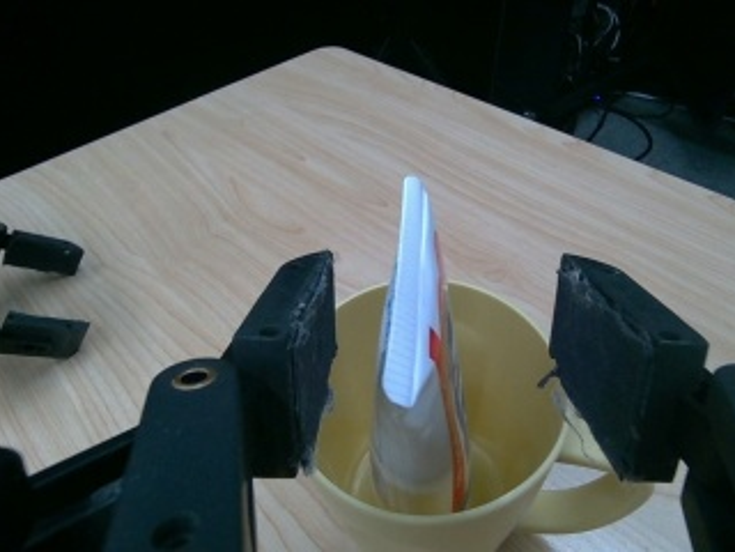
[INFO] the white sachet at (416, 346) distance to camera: 9.3 cm
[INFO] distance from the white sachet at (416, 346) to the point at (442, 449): 3.9 cm
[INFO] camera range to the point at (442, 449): 11.8 cm
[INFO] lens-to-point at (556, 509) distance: 18.6 cm
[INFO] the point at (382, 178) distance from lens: 40.2 cm
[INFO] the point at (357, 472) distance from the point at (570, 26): 155.0 cm
